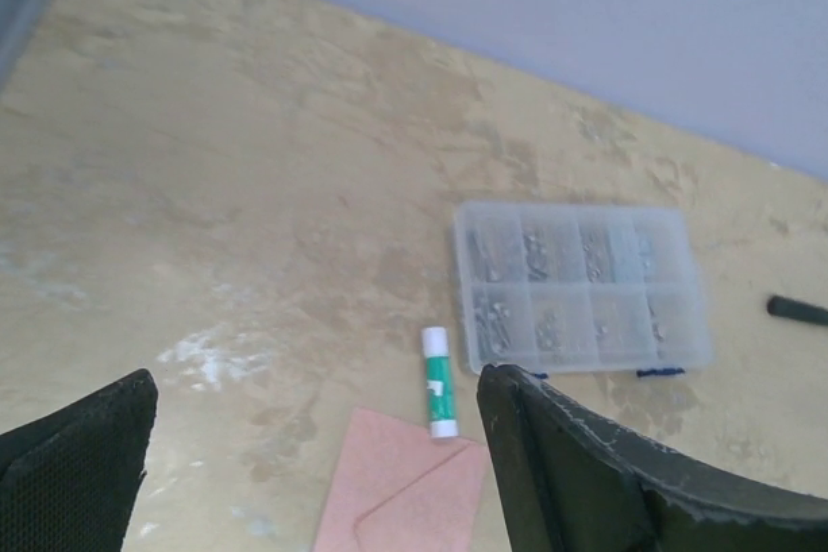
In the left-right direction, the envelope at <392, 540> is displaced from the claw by 3.1 centimetres to the right.
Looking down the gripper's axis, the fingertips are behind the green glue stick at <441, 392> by 14.5 centimetres.
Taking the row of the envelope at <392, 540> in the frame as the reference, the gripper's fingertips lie above it.
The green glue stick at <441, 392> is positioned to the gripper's right.
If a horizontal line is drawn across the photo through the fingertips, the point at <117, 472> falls below it.
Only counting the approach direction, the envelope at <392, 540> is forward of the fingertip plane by 5.5 centimetres.
